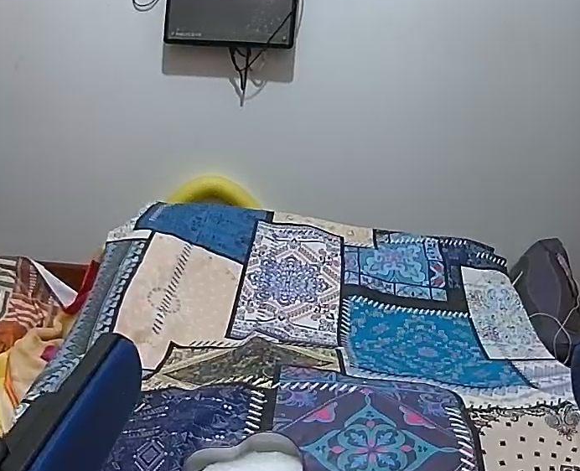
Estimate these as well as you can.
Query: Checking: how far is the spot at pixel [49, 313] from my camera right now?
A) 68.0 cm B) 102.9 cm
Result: B
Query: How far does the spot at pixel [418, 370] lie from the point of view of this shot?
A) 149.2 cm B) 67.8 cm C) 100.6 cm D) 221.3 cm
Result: B
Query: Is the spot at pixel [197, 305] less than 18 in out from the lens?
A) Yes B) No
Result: B
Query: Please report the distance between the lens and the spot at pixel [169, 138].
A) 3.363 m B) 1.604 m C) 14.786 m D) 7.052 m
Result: B
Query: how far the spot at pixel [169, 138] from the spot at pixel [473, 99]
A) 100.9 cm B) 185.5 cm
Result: A
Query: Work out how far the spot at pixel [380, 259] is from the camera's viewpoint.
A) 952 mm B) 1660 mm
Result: A
